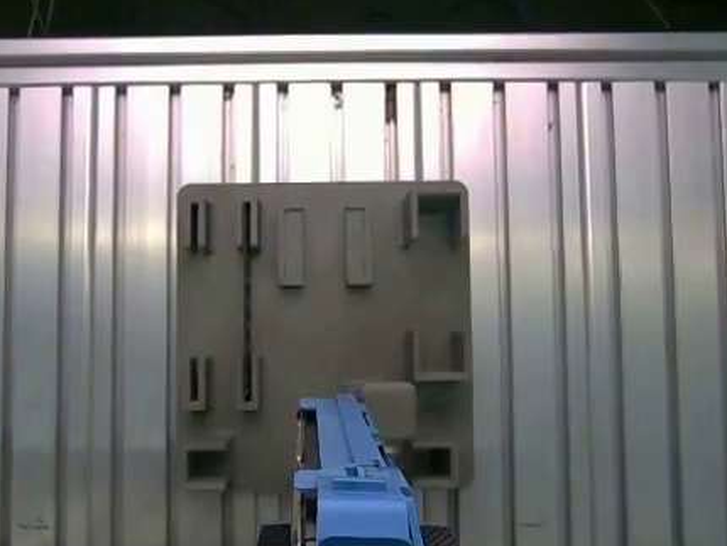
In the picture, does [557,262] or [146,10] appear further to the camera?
[146,10]

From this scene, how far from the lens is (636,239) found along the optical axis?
19.98 inches

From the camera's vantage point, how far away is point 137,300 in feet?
1.555

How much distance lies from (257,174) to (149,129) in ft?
0.285

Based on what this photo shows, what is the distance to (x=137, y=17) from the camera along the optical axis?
4.439 ft

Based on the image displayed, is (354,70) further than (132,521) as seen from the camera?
Yes

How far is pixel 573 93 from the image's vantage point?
0.514m

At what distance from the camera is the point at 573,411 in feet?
1.610

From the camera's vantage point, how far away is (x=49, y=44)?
0.486 meters

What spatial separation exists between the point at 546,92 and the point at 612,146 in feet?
0.207

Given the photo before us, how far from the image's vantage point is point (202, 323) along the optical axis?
46.9 centimetres

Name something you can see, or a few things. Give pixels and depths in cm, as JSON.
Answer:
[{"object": "disk", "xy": [354, 516], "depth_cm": 12.5}]

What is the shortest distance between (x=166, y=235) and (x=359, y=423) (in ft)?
1.032

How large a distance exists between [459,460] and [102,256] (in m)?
0.294

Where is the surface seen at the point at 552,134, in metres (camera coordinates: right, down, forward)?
(0.139, -0.103, 0.515)

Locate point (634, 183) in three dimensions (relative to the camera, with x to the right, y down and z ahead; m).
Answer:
(0.198, -0.065, 0.512)

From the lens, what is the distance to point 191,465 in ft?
1.415

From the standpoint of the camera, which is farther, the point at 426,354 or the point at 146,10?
the point at 146,10
